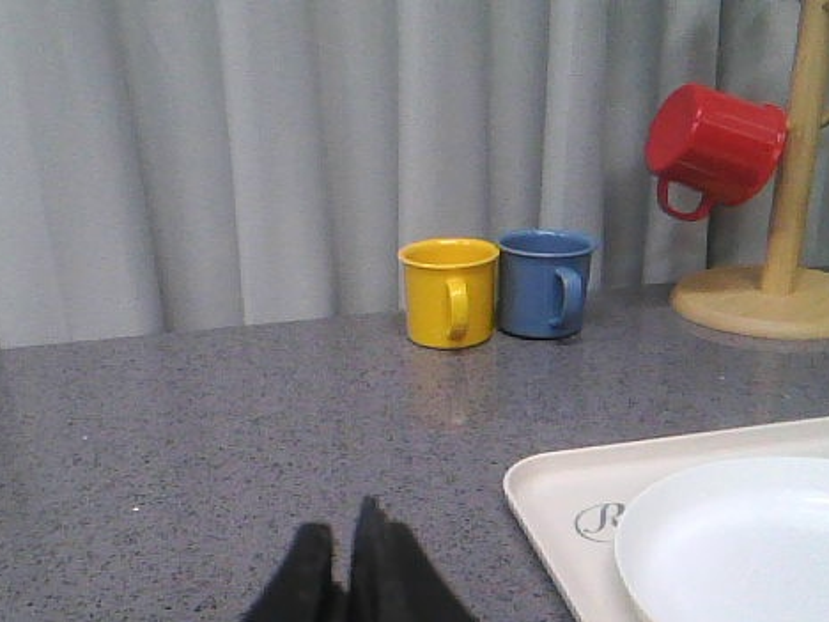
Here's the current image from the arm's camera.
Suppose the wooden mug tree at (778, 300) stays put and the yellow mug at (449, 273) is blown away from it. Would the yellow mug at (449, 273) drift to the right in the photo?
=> no
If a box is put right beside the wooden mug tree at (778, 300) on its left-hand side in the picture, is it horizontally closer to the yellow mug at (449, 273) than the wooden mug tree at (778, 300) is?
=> yes
